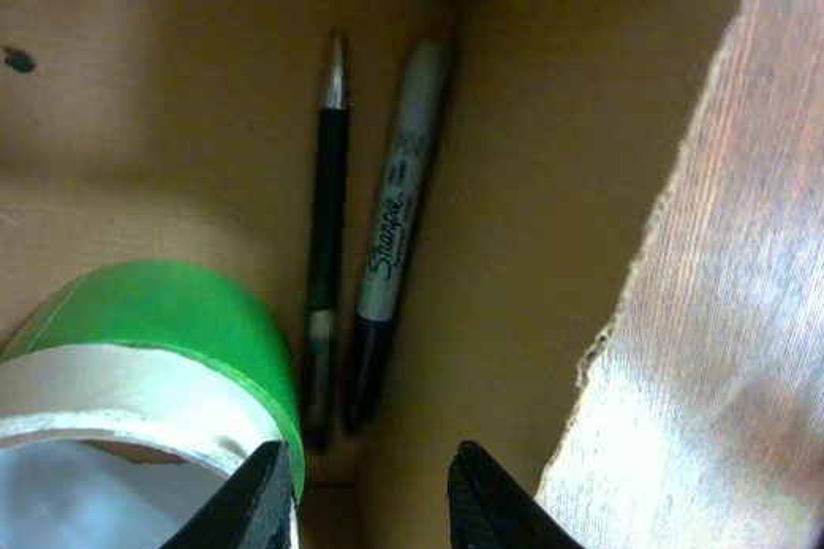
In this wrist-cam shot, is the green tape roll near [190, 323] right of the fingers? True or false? false
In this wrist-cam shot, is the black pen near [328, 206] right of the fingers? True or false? false
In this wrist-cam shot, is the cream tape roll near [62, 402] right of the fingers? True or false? false
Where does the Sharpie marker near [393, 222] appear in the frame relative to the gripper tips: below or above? The Sharpie marker near [393, 222] appears above the gripper tips in the frame.
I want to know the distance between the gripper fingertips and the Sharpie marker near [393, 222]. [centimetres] About 8.9 centimetres straight-line.
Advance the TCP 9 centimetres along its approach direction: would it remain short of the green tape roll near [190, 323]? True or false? false
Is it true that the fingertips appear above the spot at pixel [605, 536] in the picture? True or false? True.
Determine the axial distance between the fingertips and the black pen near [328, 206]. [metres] The black pen near [328, 206]: 0.085 metres.
